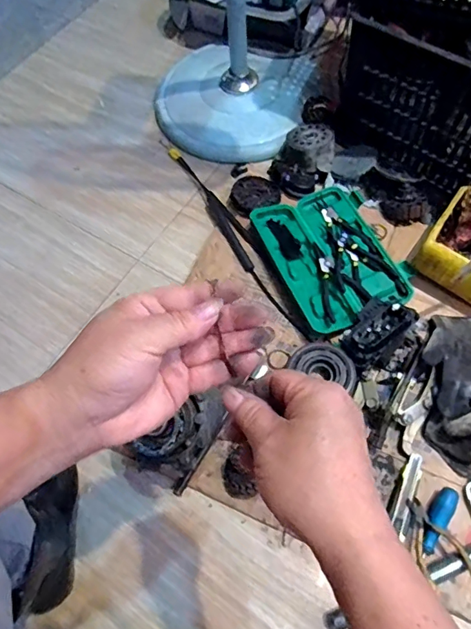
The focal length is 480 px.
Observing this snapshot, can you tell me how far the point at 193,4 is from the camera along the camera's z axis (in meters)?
1.272

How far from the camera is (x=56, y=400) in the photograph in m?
0.270

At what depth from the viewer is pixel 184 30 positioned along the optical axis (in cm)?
133.6

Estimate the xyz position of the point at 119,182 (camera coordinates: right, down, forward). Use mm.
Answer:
(-264, -299, 1079)

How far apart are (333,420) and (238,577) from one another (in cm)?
55.9

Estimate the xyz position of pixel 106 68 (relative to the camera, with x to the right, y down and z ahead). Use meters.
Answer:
(-0.339, -0.643, 1.245)

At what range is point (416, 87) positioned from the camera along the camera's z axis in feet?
2.836

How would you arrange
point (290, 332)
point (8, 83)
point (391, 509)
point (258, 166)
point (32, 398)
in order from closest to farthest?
point (32, 398) → point (391, 509) → point (290, 332) → point (258, 166) → point (8, 83)

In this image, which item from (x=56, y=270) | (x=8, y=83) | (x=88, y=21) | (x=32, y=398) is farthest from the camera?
(x=88, y=21)

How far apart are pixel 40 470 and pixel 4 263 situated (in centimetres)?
79.8

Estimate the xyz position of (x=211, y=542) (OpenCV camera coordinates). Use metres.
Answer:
(-0.036, 0.350, 0.729)

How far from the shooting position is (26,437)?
0.886 feet

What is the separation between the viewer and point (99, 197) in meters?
1.055

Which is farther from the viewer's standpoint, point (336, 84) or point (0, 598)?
point (336, 84)

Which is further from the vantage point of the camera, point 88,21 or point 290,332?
point 88,21

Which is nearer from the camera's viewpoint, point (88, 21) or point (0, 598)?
point (0, 598)

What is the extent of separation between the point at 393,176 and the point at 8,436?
875mm

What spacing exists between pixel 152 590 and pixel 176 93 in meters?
1.057

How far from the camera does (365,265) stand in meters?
0.894

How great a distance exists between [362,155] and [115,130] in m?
0.601

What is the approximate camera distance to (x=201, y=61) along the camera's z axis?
119.4 cm

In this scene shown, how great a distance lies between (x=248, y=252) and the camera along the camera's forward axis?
3.095ft

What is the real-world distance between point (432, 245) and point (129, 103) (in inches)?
32.70
